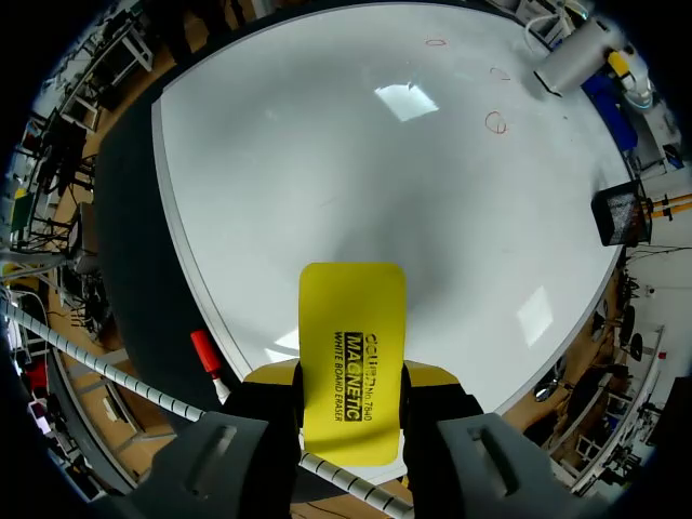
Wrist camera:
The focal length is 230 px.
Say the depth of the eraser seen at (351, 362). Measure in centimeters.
8.9 centimeters
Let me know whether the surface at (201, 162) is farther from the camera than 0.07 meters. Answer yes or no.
Yes
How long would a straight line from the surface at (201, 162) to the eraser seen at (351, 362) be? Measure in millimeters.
216 millimeters
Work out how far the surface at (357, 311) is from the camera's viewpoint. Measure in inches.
3.7 inches
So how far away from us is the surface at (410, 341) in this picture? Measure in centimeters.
16.7 centimeters
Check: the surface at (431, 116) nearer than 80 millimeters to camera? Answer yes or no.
No
